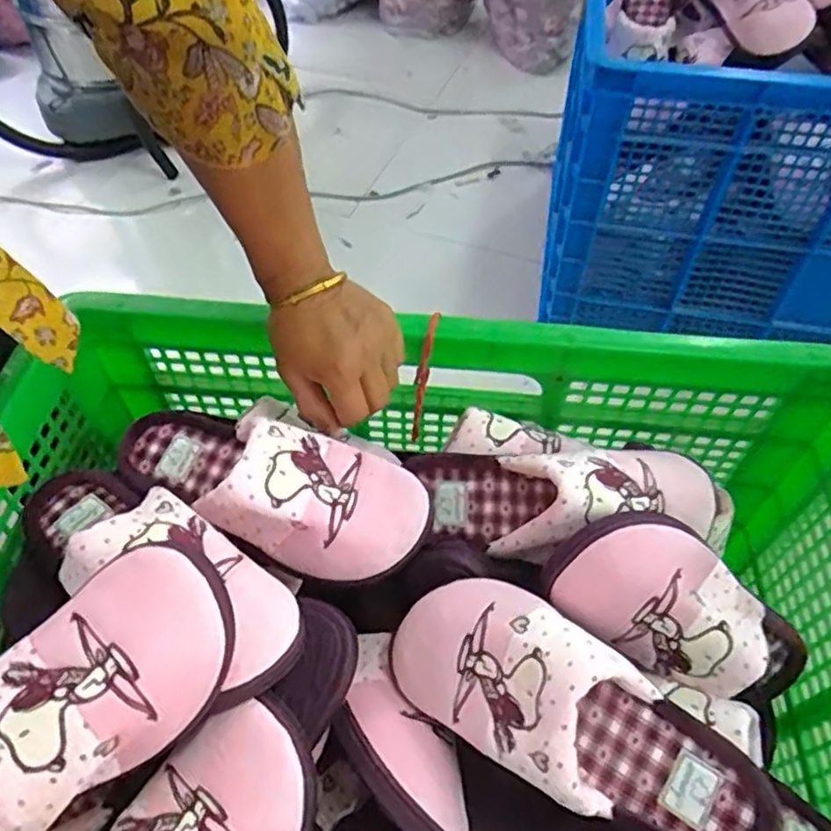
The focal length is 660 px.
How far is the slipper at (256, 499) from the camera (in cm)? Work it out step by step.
Edges: (138, 420), (418, 550)
Actual span across the view ≈ 23.0 cm
Span in pixels = sqrt((418 - 138)^2 + (550 - 420)^2) = 309 px
Distance = focal length * actual span / span in pixels = 660 * 23.0 / 309 = 49.1 cm
